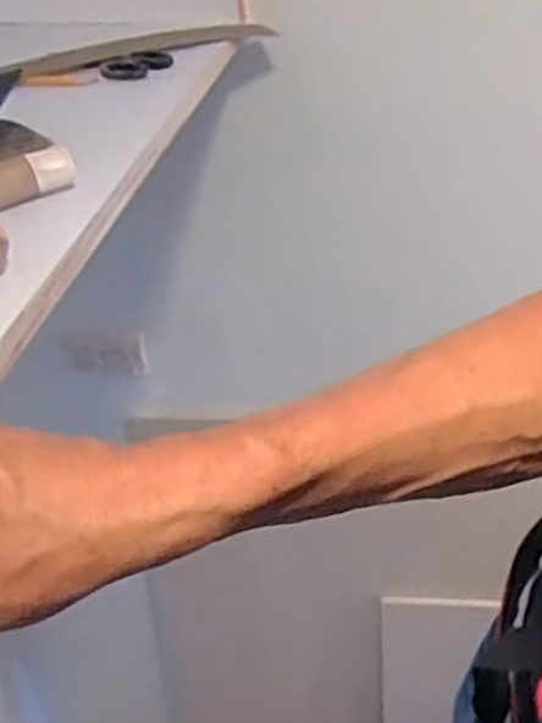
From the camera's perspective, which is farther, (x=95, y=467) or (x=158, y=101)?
(x=158, y=101)

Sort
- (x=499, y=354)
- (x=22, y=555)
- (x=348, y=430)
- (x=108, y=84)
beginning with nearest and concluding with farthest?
(x=22, y=555) < (x=348, y=430) < (x=499, y=354) < (x=108, y=84)

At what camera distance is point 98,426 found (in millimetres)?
1281

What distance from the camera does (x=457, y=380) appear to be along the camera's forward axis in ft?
1.094

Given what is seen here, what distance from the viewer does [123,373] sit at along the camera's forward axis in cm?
127.4

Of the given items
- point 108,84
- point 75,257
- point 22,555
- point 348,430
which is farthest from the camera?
point 108,84

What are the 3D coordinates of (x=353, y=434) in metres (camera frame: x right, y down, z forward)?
(0.030, 0.026, 0.305)

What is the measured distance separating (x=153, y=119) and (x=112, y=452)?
0.603 metres

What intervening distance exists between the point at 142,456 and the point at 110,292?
957mm

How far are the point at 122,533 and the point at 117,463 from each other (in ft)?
0.072

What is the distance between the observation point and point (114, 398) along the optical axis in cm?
128.1

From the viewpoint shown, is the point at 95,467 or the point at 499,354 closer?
the point at 95,467

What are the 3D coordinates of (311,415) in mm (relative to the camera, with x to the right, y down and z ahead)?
(15, 19, 304)

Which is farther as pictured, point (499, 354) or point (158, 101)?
point (158, 101)

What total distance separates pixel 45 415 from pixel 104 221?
0.728m

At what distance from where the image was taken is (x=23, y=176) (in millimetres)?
567

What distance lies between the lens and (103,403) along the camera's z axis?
50.27 inches

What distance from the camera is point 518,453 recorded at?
1.125ft

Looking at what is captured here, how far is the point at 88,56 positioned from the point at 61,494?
2.124ft

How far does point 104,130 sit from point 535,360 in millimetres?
572

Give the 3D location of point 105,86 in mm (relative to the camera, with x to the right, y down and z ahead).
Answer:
(-147, -247, 776)

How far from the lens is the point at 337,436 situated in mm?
302

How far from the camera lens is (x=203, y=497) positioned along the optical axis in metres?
0.271
